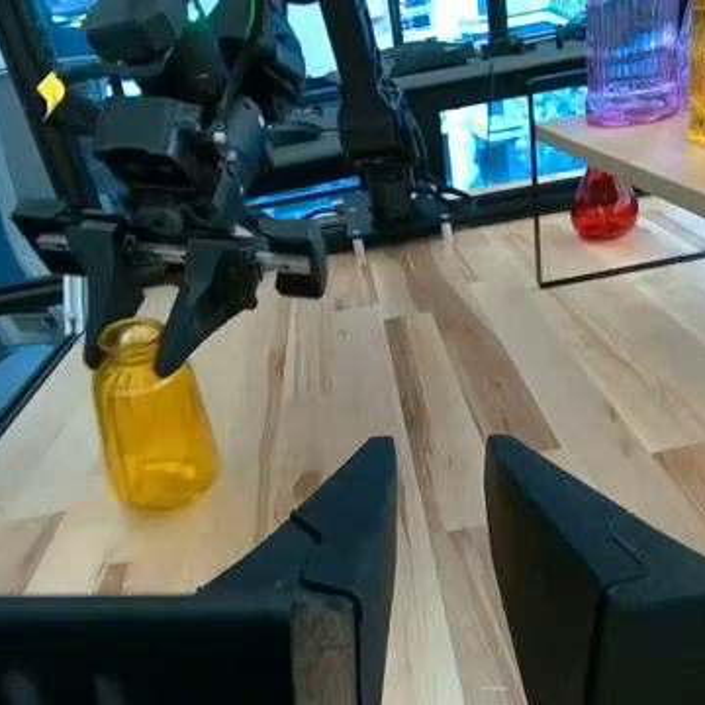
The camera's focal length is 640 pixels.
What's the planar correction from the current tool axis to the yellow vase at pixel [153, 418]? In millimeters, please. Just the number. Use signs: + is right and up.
-134, -98
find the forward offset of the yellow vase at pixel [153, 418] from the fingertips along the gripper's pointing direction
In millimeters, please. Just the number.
215
